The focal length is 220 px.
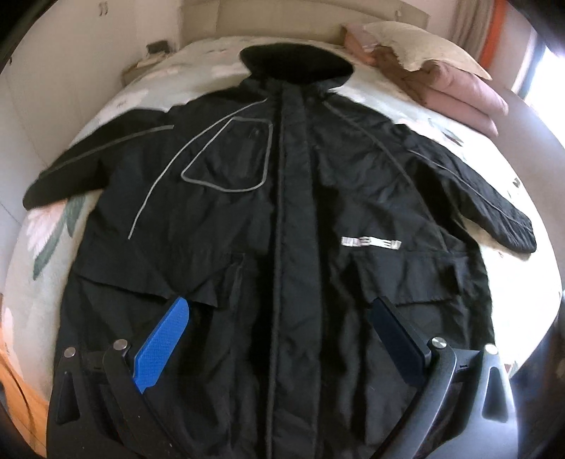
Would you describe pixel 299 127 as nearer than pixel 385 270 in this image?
No

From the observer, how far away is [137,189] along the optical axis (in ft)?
0.758

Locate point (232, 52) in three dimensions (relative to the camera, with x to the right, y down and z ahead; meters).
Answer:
(-0.229, -0.859, 0.726)

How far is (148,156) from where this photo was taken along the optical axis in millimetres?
259

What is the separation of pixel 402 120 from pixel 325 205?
446 millimetres

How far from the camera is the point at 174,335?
0.277 ft

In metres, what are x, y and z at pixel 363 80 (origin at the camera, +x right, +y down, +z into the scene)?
(0.309, -0.584, 0.620)

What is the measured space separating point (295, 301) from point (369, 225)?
0.392 feet

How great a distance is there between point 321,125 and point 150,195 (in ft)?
0.959

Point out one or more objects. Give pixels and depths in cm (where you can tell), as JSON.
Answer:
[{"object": "black jacket", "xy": [283, 219], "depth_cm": 22.8}, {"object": "cream pillow", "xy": [417, 46]}]

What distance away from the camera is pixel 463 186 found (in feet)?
0.958

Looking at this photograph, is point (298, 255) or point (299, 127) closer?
point (298, 255)

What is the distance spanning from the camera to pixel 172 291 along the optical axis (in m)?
0.179

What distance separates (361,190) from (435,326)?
193 millimetres

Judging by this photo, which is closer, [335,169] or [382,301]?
[382,301]

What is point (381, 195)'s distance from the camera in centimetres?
26.1

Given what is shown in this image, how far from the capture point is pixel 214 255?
0.657 feet

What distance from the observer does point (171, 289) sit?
0.179 m
